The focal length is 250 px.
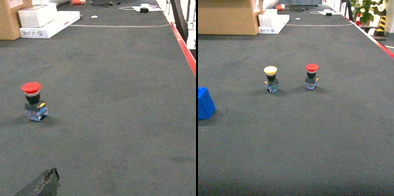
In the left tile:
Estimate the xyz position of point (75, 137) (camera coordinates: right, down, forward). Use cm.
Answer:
(-4.4, 7.9, 51.0)

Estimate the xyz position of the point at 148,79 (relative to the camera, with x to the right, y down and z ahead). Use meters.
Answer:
(0.156, -0.059, 0.775)

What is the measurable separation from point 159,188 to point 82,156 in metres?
0.152

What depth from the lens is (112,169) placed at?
1.365 feet

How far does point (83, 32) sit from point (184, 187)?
3.719 ft

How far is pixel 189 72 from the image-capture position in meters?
0.808

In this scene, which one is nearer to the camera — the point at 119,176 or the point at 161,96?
the point at 119,176

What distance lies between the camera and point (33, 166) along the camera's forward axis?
439 mm

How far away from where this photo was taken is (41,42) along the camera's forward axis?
1.222 meters

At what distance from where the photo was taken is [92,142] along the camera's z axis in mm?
491

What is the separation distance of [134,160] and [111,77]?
0.412 meters

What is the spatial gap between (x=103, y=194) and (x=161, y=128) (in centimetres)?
20.9

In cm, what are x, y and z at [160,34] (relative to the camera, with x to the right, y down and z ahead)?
(32.0, -32.6, 129.0)

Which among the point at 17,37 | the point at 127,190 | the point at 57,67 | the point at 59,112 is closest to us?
the point at 127,190

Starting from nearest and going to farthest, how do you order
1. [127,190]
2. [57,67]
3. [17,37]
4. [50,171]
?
[50,171]
[127,190]
[57,67]
[17,37]

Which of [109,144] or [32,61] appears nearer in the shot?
[109,144]

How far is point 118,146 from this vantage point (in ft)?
1.553

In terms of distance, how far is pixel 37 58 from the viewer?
100.2 cm

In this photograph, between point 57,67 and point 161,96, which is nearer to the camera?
point 161,96

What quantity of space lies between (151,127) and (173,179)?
158 millimetres

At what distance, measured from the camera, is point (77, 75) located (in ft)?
2.724

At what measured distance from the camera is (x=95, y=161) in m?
0.437

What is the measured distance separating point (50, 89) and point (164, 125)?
1.174 ft
